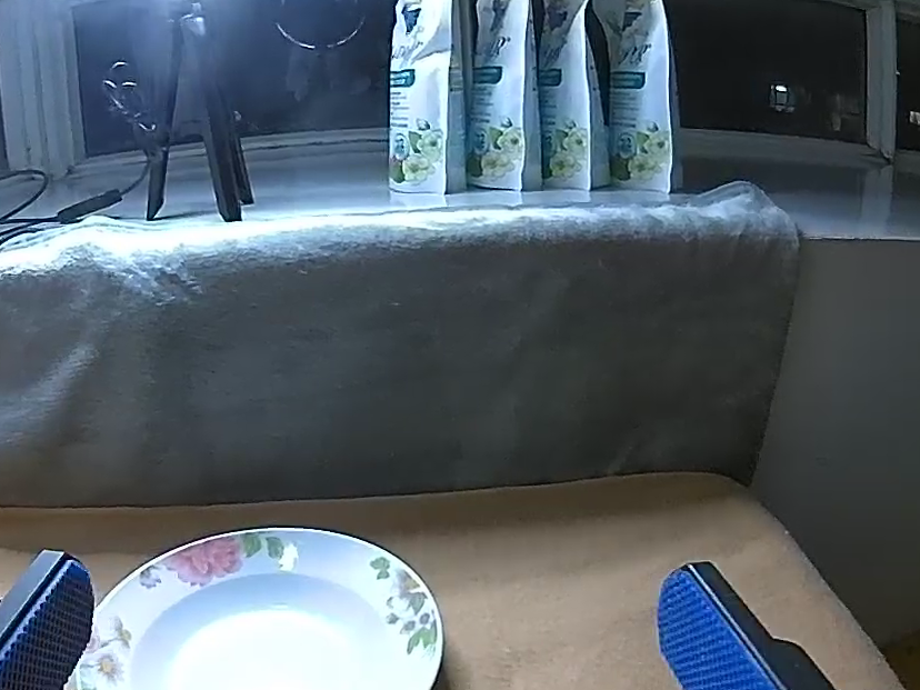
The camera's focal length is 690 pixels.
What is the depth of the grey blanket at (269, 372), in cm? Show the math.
Physical size ≈ 17.7 cm
Edge pixels: (261, 217), (276, 498)
Apparent size = √((276 - 261)² + (498 - 217)²) = 281 px
Depth = focal length × physical size / apparent size = 690 × 17.7 / 281 = 43.5 cm
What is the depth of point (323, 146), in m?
1.09
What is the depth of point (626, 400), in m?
0.41
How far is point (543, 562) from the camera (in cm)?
38.0
